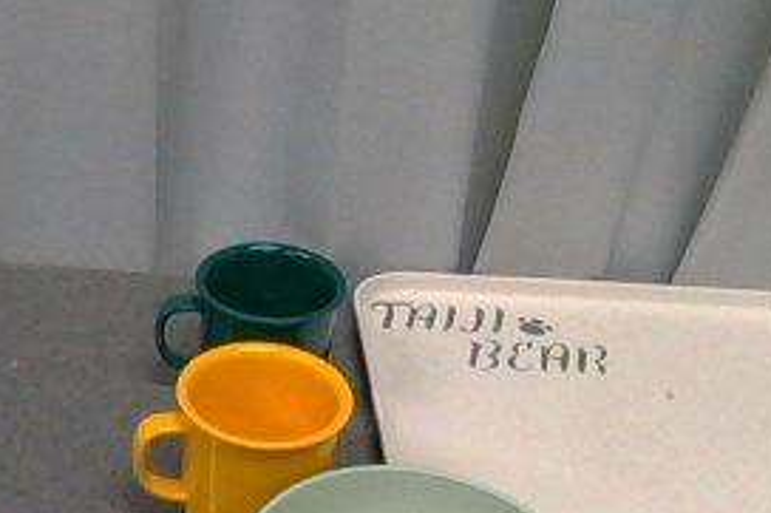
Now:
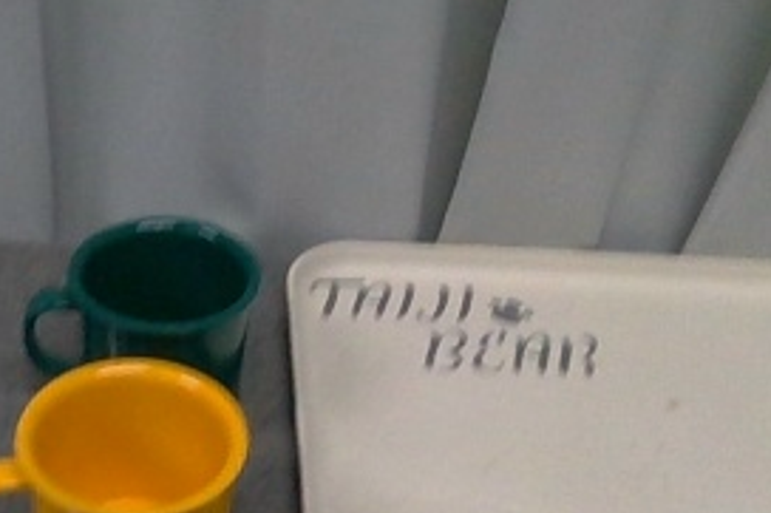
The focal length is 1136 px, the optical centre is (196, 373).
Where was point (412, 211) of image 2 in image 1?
[453, 244]
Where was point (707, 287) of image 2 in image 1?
[695, 308]
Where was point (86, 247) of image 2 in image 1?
[208, 262]
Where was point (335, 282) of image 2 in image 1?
[391, 303]
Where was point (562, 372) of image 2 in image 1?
[580, 372]
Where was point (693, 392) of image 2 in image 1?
[686, 387]
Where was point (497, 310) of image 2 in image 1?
[524, 326]
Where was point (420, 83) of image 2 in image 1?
[462, 140]
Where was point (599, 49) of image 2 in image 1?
[605, 113]
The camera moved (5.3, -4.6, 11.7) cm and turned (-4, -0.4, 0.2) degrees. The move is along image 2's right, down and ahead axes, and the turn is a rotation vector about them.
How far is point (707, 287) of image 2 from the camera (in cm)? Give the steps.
Same point in image 1: (695, 308)
Lens distortion: small
With the camera's turn undone = (695, 308) rotated by (4, 0.4, -0.2) degrees = (707, 226)
Parallax in y = 226 - 287 = -61 px
Pixels from centre = 226 - 373 = -147 px
Depth = (focal length * move down - pixels from centre * move ahead) / parallax = (1136 * (-4.6) - (-147) * 11.7) / (-61) = (-5225.6 - (-1719.9)) / (-61) = -3505.7 / (-61) = 57.5 cm
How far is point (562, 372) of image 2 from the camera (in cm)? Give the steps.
Same point in image 1: (580, 372)
Lens distortion: small
With the camera's turn undone = (580, 372) rotated by (4, 0.4, -0.2) degrees = (590, 291)
Parallax in y = 291 - 372 = -81 px
Pixels from centre = 291 - 373 = -82 px
Depth = (focal length * move down - pixels from centre * move ahead) / parallax = (1136 * (-4.6) - (-82) * 11.7) / (-81) = (-5225.6 - (-959.4)) / (-81) = -4266.2 / (-81) = 52.7 cm
